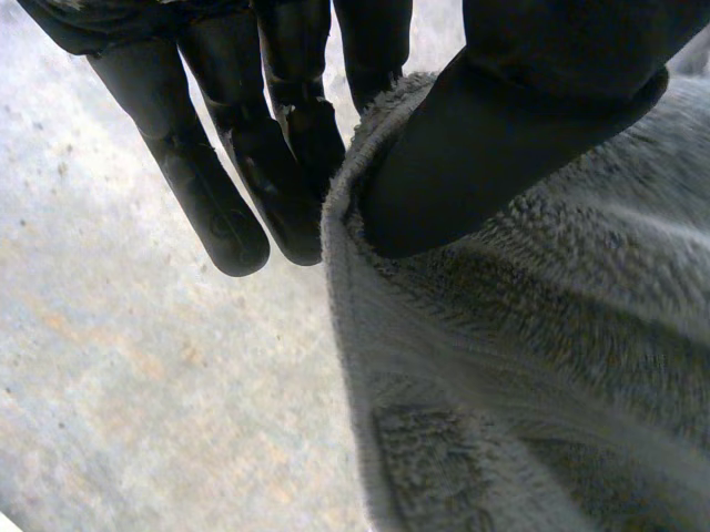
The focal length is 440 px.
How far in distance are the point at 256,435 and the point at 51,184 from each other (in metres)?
0.530

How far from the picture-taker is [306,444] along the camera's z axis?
0.706 metres

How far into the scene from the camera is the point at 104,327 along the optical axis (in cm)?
68.4

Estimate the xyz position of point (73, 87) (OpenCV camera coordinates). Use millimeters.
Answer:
(-485, -315, 741)

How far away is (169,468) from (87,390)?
174mm

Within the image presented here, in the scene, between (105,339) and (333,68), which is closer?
(105,339)

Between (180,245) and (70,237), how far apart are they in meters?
0.171

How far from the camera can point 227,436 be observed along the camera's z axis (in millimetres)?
687

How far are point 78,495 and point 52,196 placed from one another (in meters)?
0.467

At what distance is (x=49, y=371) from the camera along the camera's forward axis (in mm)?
659

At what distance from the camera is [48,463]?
63.5cm

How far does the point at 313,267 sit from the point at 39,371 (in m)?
0.451

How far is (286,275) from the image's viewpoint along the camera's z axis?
0.754 metres

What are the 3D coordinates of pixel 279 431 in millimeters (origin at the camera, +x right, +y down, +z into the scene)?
(-125, 262, 702)

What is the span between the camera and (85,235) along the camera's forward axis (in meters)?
0.704

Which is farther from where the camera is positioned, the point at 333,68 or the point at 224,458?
the point at 333,68

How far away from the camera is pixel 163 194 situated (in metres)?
0.739

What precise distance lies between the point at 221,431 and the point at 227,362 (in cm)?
10.7

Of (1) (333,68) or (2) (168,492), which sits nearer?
(2) (168,492)

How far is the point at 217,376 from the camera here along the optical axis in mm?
701

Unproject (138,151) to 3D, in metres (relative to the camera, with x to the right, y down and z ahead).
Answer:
(-0.375, -0.204, 0.744)
